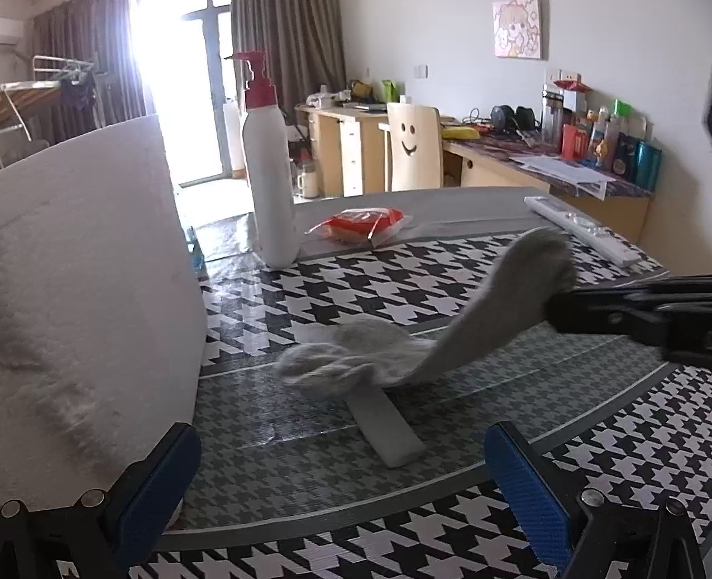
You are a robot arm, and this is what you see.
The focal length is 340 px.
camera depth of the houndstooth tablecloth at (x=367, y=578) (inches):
4.2
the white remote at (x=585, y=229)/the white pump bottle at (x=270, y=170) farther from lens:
white remote
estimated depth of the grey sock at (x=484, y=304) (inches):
5.6
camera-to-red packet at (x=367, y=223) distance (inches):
13.4
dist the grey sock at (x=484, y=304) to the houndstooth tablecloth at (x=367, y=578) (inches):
5.1
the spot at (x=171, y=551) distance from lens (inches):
4.3
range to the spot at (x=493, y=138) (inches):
41.9
